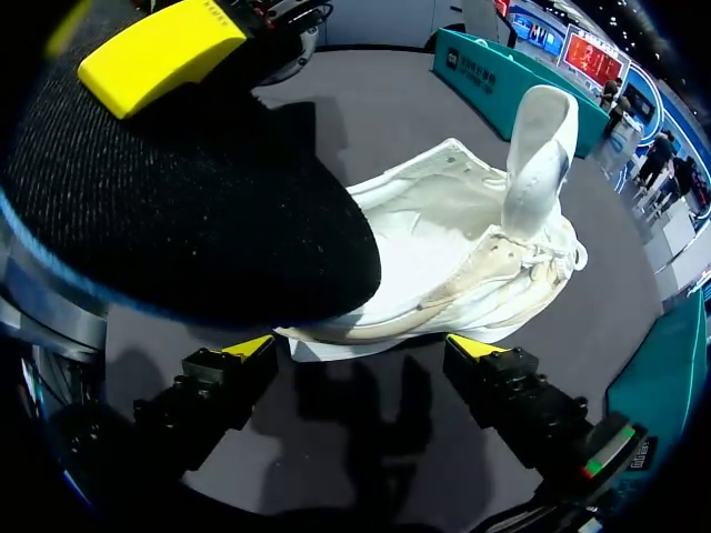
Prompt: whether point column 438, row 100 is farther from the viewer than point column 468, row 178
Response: Yes.

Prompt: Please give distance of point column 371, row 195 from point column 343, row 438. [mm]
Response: 171 millimeters.

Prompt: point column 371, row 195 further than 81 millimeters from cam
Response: Yes.

